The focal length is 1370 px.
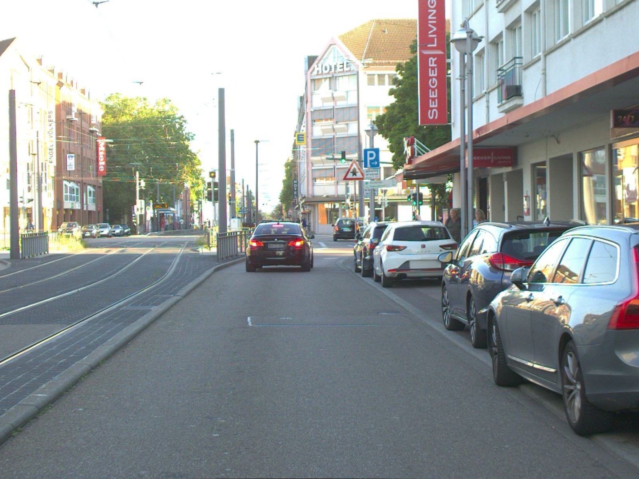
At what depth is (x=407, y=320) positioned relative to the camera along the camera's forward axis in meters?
20.9

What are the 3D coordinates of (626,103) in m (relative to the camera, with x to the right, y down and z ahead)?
(5.22, -2.29, 23.37)

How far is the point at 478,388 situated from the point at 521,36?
27.3 m

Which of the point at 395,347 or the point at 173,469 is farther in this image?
the point at 395,347

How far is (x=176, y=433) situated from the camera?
991 cm

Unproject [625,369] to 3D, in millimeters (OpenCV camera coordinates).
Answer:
(1937, 819, 8708)

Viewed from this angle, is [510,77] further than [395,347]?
Yes

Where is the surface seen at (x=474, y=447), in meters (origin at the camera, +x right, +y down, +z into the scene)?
(1.05, 1.40, 9.33)

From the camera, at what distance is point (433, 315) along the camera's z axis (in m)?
21.6

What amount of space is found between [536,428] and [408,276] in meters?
19.5

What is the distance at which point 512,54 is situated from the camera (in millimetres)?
40967

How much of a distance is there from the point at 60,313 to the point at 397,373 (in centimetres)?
946

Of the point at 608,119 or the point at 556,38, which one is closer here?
the point at 608,119

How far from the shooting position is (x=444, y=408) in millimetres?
11175

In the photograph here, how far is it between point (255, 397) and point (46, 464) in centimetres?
334

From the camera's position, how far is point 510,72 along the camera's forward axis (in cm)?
4161

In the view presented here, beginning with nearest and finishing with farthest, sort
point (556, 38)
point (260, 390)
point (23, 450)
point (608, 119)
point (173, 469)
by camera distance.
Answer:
1. point (173, 469)
2. point (23, 450)
3. point (260, 390)
4. point (608, 119)
5. point (556, 38)

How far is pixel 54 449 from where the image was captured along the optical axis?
920 centimetres

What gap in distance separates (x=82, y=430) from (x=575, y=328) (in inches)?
143

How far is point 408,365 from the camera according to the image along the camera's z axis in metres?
14.7

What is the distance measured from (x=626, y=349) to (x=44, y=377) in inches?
235

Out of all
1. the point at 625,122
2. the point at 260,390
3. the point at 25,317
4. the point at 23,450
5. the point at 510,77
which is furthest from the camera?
the point at 510,77

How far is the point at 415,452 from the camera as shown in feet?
29.5
